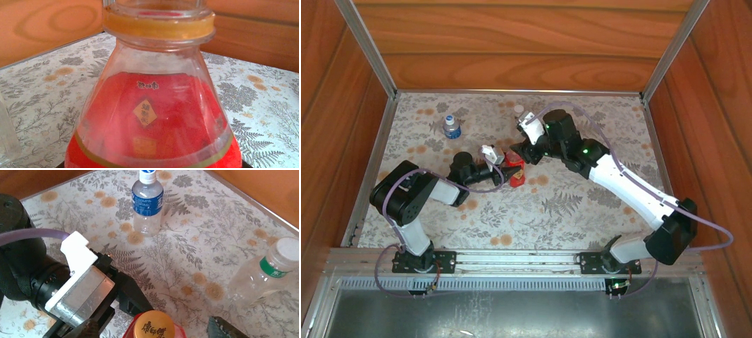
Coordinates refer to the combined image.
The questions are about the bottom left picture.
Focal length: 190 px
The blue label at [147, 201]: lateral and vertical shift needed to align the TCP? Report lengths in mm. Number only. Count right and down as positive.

(-7, -10)

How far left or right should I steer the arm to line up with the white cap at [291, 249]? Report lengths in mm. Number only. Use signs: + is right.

+178

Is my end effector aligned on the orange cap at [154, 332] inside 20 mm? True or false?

False

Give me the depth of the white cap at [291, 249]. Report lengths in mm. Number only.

244

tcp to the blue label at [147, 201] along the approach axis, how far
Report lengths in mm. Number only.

309

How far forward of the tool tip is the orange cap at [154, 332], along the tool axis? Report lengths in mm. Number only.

26

